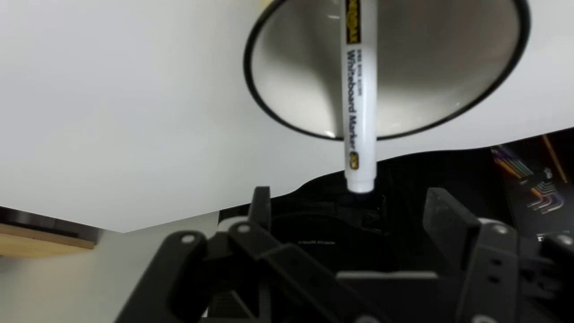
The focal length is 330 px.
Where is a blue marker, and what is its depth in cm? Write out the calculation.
Location: (360, 103)
Edge pixels: (342, 96), (377, 96)
Apparent size = 377 - 342 = 35 px
True size ~ 1.4 cm
Distance = focal length * true size / apparent size = 330 * 1.4 / 35 = 13.2 cm
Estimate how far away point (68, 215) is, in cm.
62.8
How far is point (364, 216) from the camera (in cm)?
60.0
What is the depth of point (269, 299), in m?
0.100
